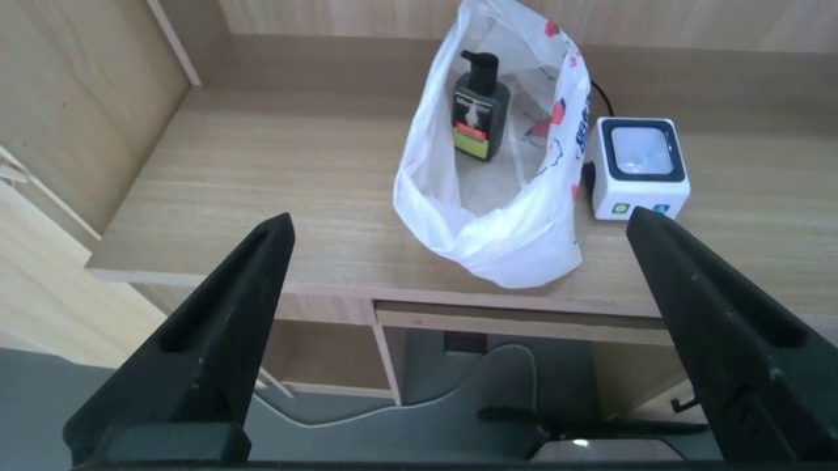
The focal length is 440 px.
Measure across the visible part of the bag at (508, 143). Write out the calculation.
Real size ≈ 17.2 cm
Endpoints: (408, 138), (583, 147)
Size in the image = √((583 - 408)² + (147 - 138)²) = 175 px
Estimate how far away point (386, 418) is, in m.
1.024
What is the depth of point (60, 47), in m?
0.453
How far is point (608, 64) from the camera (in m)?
0.658
